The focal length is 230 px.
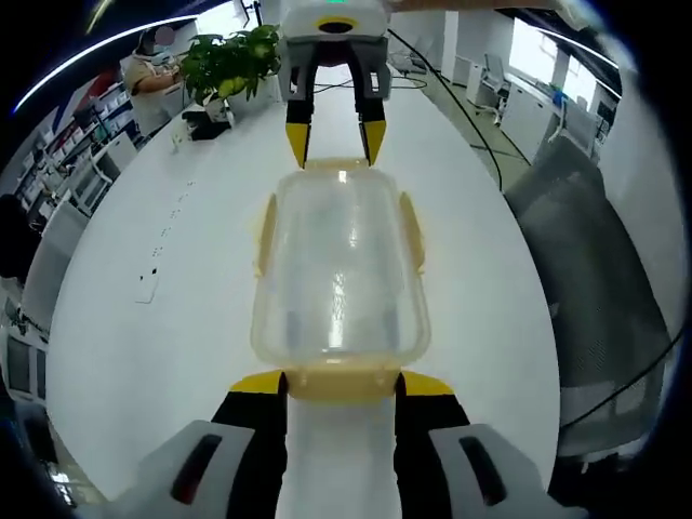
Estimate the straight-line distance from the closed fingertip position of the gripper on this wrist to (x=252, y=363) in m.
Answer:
0.135

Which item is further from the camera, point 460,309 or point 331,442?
point 460,309

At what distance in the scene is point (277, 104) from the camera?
54.6cm

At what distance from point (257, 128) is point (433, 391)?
0.618 m

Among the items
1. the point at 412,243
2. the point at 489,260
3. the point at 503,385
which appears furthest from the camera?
the point at 489,260

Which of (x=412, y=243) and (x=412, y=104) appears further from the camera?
(x=412, y=104)

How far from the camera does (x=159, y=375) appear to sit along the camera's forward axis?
0.200 meters

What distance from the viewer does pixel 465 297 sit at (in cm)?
23.5

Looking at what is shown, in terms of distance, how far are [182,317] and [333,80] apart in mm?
923

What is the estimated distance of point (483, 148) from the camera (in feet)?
5.965

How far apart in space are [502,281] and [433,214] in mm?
133

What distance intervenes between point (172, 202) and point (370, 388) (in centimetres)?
47.9

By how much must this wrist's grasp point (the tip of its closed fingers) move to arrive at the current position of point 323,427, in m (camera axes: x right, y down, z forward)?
(-0.014, 0.100, 0.054)

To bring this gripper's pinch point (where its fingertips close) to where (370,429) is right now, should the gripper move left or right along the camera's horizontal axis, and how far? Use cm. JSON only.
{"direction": "right", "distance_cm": 2.9}

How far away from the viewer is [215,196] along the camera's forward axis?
1.136 ft

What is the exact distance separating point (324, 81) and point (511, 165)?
212.3 cm

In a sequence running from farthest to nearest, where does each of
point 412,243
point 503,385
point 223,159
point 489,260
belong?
1. point 223,159
2. point 489,260
3. point 503,385
4. point 412,243

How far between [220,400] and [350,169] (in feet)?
0.892

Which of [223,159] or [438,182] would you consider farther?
[223,159]

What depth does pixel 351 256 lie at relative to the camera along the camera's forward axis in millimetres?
206

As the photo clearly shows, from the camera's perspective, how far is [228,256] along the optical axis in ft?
0.917

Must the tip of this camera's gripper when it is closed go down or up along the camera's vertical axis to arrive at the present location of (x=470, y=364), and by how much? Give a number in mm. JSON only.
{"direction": "down", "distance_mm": 51}

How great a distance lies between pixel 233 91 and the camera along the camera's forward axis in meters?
0.408

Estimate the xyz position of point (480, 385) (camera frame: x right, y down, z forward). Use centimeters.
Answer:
(14.6, 12.3, 18.4)

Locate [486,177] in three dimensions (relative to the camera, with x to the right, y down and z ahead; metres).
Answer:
(0.269, -0.169, 0.340)

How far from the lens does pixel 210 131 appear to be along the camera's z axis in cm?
49.5

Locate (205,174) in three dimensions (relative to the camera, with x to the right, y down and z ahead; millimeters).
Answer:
(-284, -196, 388)
